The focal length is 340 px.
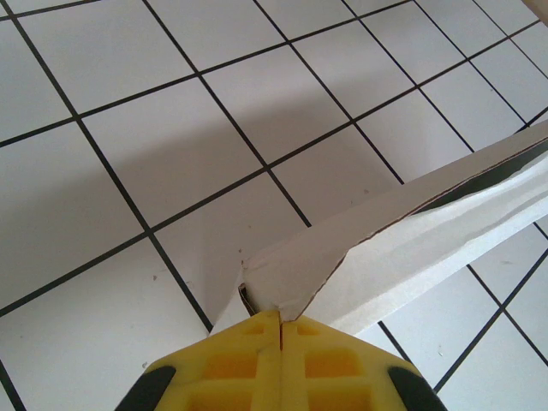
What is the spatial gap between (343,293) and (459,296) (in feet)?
0.711

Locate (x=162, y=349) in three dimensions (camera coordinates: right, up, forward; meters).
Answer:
(-0.065, -0.085, 0.200)

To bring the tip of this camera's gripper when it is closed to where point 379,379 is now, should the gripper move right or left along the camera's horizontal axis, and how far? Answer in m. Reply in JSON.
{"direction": "right", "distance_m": 0.017}

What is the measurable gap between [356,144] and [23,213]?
0.252 metres

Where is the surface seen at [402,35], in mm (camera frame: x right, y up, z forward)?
(146, 192, 375)

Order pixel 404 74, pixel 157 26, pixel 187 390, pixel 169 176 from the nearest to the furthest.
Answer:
pixel 187 390
pixel 169 176
pixel 157 26
pixel 404 74

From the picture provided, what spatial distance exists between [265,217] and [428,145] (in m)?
0.183

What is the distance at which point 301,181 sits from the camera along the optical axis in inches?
10.60

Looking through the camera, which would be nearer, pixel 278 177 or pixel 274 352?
pixel 274 352

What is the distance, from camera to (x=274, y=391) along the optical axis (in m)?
0.057

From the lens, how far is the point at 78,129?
0.236m

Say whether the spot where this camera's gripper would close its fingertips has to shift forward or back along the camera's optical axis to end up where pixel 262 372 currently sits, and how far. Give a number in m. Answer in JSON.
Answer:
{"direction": "back", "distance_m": 0.031}

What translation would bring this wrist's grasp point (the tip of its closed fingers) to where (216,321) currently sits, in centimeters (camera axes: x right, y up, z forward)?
(-3.7, -3.8, 11.9)

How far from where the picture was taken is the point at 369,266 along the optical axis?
102 millimetres

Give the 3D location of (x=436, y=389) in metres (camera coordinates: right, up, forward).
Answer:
(0.115, -0.128, 0.235)

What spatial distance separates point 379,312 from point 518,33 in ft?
1.683

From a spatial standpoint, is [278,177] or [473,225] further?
[278,177]

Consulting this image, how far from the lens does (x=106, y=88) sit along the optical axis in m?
0.253

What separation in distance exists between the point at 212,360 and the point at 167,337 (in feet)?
0.495

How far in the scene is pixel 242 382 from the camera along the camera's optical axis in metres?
0.059

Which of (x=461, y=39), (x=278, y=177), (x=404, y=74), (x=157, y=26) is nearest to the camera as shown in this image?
(x=278, y=177)

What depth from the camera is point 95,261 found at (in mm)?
208

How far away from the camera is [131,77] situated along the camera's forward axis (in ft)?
0.862

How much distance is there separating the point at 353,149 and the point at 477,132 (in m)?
0.154

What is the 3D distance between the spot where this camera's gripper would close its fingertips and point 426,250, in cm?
5.5

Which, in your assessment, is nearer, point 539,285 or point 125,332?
point 125,332

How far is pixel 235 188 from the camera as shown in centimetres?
25.1
